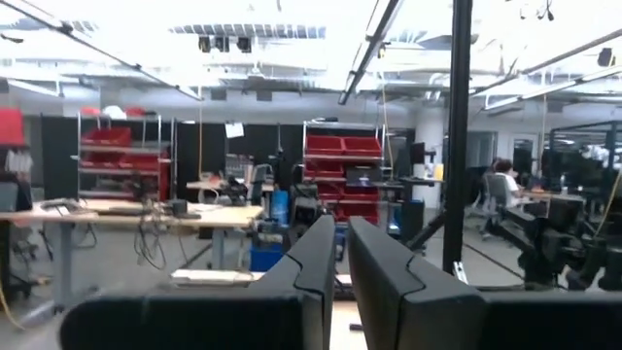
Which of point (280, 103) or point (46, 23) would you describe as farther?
point (280, 103)

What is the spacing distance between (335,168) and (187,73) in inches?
106.88

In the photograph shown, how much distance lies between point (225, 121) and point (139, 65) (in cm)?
140.6

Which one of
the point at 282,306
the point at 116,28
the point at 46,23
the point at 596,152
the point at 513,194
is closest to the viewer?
the point at 282,306

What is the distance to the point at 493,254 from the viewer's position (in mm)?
4133

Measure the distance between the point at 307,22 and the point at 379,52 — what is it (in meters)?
1.058

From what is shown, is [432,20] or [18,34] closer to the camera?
[432,20]

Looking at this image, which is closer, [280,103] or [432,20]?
[432,20]

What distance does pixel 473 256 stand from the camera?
4.069 metres

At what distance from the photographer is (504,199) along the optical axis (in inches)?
181.02

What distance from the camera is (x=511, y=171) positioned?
4993mm

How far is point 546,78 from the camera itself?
4832 millimetres

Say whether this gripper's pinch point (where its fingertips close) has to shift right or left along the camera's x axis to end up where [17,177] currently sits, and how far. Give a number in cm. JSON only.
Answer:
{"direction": "left", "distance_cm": 201.5}

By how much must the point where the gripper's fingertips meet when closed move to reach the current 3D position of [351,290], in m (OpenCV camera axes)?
(0.086, 0.267, 0.689)

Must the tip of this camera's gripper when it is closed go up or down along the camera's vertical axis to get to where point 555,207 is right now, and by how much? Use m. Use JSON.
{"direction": "down", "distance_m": 0.051}

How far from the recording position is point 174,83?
4785 mm

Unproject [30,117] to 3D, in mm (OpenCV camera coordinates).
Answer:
(-4333, -928, 4767)

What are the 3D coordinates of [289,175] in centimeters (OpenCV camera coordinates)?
(-36.4, -3.4, 472.8)

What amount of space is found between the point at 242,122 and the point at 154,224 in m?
3.207

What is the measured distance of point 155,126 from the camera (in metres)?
4.809

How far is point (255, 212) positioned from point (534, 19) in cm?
379.9

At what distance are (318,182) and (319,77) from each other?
161.1 centimetres

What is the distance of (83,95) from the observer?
4.906m

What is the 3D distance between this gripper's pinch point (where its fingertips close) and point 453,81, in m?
0.782

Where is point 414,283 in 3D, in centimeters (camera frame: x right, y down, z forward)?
(2.0, 2.1, 6.2)

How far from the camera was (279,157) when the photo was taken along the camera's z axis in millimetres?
4713

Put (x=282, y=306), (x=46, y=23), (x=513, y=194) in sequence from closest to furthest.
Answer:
(x=282, y=306), (x=46, y=23), (x=513, y=194)
